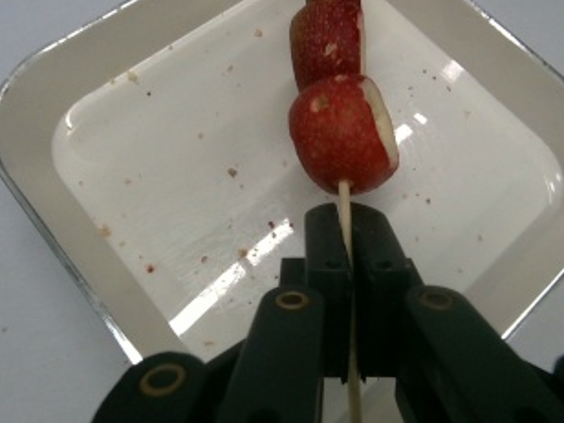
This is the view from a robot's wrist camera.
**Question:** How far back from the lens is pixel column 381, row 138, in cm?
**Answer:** Estimated at 8.6 centimetres.

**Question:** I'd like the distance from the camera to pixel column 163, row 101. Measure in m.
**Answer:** The camera is 0.137 metres from pixel column 163, row 101.

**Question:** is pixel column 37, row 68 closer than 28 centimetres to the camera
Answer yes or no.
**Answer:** yes

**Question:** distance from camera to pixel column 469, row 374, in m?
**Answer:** Roughly 0.051 metres.

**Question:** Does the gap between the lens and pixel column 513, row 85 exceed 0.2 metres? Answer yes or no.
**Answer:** no

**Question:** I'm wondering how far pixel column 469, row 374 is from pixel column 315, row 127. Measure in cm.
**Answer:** Estimated: 5.6 centimetres.

